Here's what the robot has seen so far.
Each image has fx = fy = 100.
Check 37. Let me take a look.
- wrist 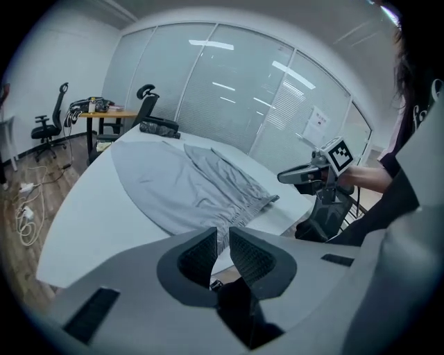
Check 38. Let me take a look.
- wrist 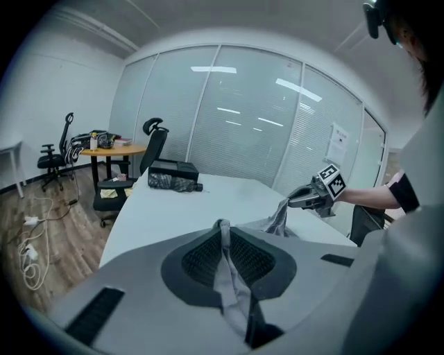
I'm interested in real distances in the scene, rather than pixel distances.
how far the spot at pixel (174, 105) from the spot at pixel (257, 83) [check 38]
Straight line: 1.039 m.
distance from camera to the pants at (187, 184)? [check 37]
0.267 m, roughly.
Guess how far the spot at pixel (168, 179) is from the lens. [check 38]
The camera is 0.428 m from the spot at pixel (168, 179).
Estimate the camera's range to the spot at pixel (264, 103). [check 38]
The camera is 0.955 m from the spot at pixel (264, 103).
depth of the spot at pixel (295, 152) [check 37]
Its depth is about 1.227 m.
